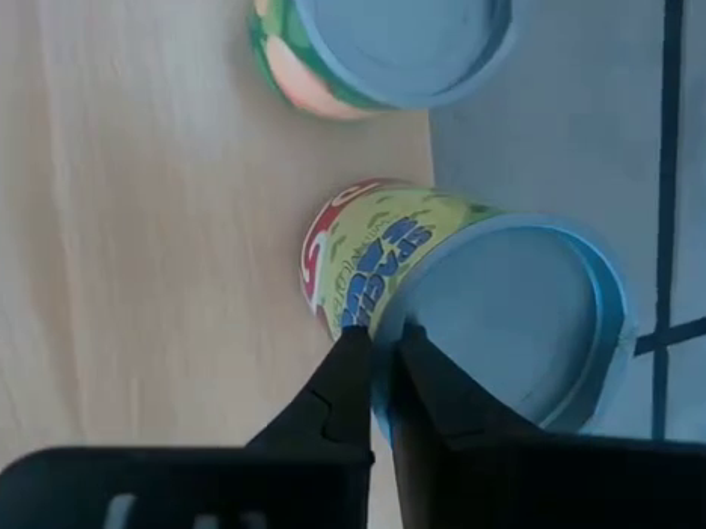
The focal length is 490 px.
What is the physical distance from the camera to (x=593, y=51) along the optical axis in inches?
44.72

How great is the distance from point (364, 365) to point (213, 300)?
9.6 cm

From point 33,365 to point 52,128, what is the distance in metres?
0.074

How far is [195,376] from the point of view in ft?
0.548

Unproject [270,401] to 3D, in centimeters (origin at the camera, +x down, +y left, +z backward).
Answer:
(5.2, 3.1, -18.0)

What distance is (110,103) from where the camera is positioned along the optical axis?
0.460 feet

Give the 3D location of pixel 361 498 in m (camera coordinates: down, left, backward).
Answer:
(0.017, -0.001, -0.035)

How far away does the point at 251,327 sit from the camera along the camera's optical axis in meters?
0.172

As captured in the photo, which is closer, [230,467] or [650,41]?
[230,467]

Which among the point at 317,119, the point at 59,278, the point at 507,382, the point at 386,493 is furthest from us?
the point at 386,493

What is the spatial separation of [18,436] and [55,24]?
12.7cm

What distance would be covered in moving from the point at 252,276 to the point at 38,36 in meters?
0.095

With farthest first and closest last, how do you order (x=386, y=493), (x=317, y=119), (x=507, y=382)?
1. (x=386, y=493)
2. (x=317, y=119)
3. (x=507, y=382)

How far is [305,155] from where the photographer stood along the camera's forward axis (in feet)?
0.548

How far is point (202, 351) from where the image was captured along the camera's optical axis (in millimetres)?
166

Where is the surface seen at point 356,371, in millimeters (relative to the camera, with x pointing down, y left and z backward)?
(18, 0, -80)

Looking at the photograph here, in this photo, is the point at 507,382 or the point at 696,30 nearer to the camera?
the point at 507,382

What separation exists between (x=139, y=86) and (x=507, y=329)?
126mm

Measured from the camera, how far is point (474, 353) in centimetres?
11.8

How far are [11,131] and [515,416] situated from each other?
0.487 feet

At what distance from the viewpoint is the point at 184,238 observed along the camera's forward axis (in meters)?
0.157

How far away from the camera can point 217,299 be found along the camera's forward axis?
16.5 cm
